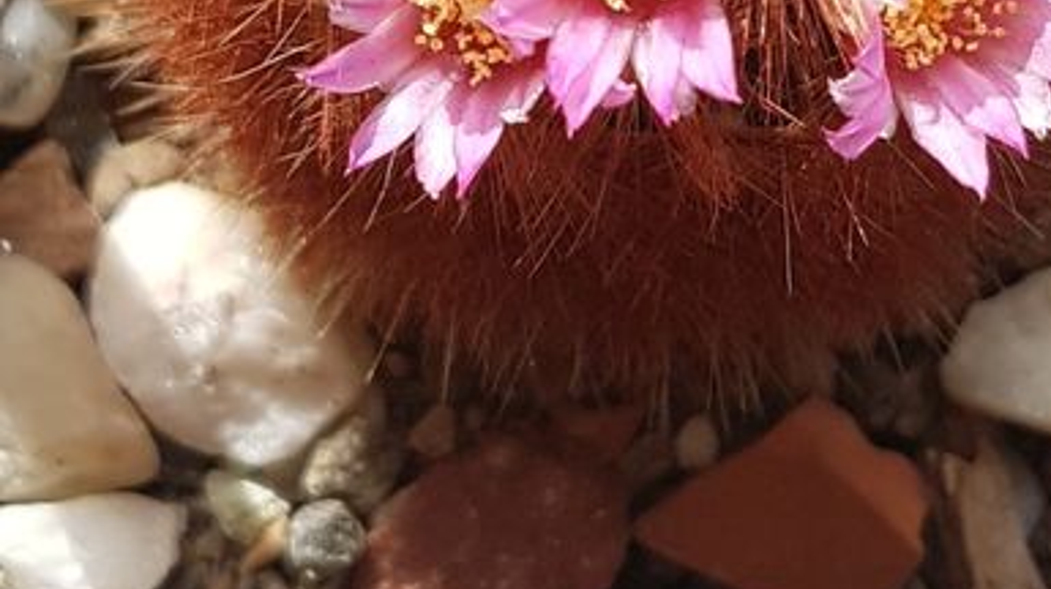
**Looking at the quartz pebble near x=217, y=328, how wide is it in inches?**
0.5 inches

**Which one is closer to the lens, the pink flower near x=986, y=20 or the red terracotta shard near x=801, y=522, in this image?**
the pink flower

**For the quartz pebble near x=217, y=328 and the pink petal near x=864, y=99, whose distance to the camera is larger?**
the quartz pebble

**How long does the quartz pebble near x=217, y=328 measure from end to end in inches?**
0.8 inches

